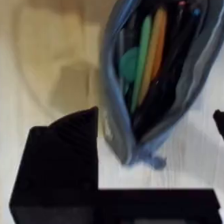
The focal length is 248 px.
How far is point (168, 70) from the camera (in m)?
0.273
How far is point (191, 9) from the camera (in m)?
0.261
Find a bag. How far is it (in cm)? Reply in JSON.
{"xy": [166, 68], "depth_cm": 27.4}
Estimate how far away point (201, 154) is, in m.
0.348
